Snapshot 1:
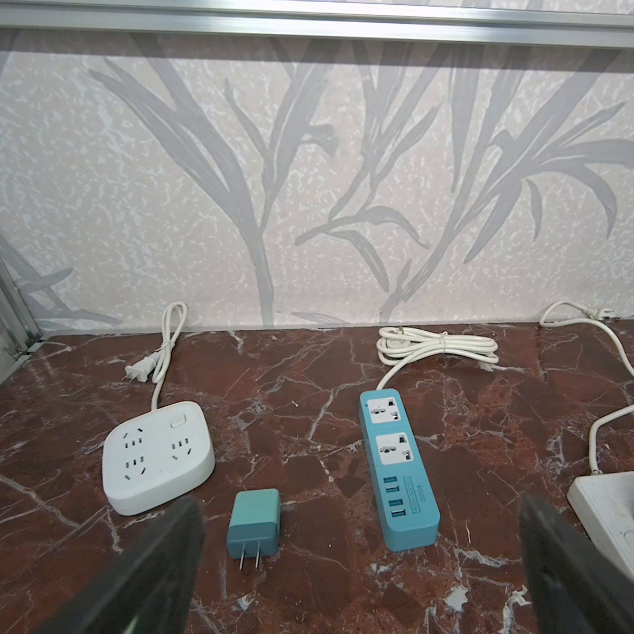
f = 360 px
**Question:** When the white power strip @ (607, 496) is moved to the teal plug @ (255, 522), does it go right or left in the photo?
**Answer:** left

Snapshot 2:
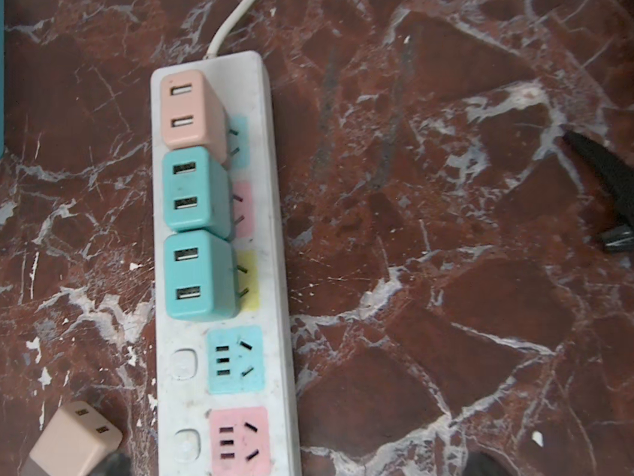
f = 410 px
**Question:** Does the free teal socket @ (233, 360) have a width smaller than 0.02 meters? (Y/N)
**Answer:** N

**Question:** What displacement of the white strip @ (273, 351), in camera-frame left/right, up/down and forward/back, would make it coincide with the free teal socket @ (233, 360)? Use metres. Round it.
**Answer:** left 0.02 meters; down 0.01 meters; forward 0.00 meters

